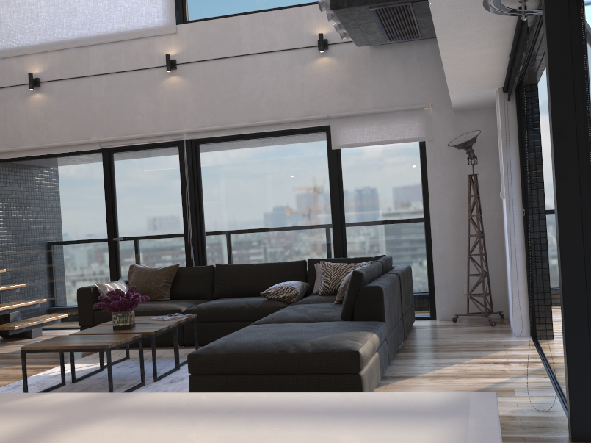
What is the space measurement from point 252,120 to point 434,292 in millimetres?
2613

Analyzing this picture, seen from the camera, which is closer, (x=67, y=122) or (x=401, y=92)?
(x=401, y=92)

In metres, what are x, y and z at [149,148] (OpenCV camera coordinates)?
(-1.63, -0.81, 7.36)

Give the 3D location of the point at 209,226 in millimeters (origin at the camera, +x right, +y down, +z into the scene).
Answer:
(-942, 57, 7188)

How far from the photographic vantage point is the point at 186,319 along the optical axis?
5.14 meters

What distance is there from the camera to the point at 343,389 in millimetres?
3434

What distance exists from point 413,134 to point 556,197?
12.4 feet

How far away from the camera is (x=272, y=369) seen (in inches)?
139

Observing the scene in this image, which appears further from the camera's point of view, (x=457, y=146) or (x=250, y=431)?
(x=457, y=146)

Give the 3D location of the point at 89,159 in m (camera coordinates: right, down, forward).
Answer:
(-2.36, -0.72, 7.56)

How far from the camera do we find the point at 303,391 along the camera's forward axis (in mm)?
3493

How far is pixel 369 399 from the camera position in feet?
3.67

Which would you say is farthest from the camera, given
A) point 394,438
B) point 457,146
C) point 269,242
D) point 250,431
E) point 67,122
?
point 67,122

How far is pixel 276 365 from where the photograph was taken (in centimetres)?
353

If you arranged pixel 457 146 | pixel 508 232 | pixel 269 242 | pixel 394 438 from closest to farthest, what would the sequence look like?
pixel 394 438 < pixel 508 232 < pixel 457 146 < pixel 269 242

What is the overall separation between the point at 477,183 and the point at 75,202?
178 inches

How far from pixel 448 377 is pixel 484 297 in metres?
2.05

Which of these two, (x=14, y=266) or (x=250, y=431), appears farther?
(x=14, y=266)

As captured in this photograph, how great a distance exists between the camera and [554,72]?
2796mm

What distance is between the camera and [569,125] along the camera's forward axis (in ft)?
9.12

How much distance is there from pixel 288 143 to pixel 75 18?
288 centimetres

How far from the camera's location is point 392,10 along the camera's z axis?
4.48 meters

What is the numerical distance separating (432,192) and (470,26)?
9.91ft
